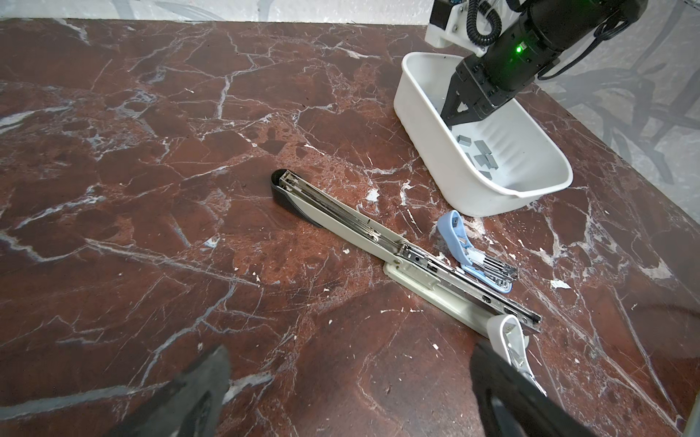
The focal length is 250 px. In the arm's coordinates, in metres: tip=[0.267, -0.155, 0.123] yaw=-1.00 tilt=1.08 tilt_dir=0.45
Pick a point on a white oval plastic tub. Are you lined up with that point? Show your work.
White oval plastic tub: pixel (533, 172)
Spot straight below the gripper: (312, 378)
Gap right in the picture ≈ 0.281 m
Gap up in the picture ≈ 0.225 m
Picture right, in the arm's axes = (cos(yaw), sin(yaw)) = (cos(-1.00), sin(-1.00)) = (0.540, -0.841)
Picture up, in the arm's axes = (-sin(yaw), cos(yaw)) = (0.841, 0.540)
Move = gap right × picture right + gap up × picture up = 0.281 × (0.540, -0.841) + 0.225 × (0.841, 0.540) = (0.341, -0.115) m
Goal = tip + move = (0.267, -0.155) + (0.341, -0.115) = (0.608, -0.270) m
Distance to move = √(0.341² + (-0.115)²) = 0.360 m
Lined up (within 0.02 m)? 0.360 ≥ 0.02, so no
